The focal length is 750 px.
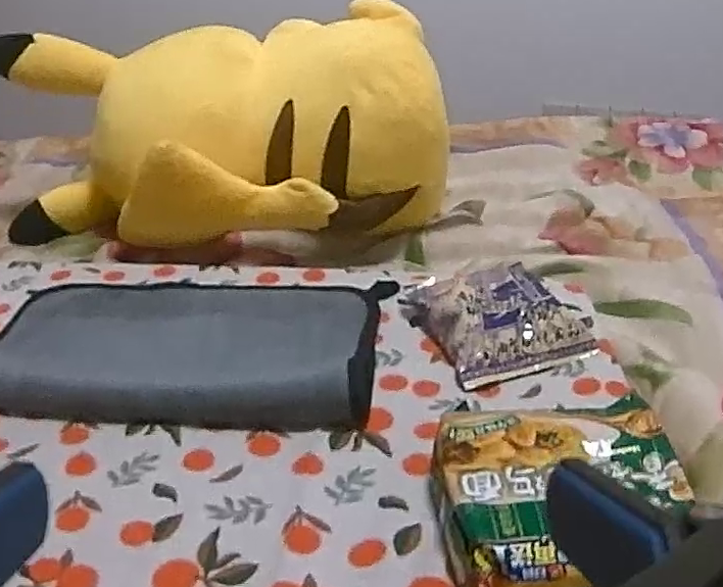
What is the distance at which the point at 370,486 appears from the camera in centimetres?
44.8

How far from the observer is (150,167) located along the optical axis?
67.9 cm

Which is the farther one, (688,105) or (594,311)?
(688,105)

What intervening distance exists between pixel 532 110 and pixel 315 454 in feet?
4.991

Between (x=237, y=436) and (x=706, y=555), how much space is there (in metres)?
0.434

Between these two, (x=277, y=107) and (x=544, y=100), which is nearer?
(x=277, y=107)

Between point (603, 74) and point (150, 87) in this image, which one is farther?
point (603, 74)

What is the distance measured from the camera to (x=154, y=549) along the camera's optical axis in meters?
0.397

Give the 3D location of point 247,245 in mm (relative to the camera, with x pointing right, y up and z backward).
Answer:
(-120, 51, -794)

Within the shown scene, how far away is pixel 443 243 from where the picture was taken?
80.3 centimetres

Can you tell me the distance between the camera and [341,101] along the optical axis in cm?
73.3

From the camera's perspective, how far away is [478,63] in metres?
1.772

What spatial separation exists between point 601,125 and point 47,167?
825mm

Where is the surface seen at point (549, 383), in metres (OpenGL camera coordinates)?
(0.140, -0.066, -0.546)

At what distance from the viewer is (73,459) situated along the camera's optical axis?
0.461 meters

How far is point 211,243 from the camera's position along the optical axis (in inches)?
30.91

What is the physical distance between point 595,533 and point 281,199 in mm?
631

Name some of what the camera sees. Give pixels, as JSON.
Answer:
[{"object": "green snack bag", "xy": [531, 499]}]
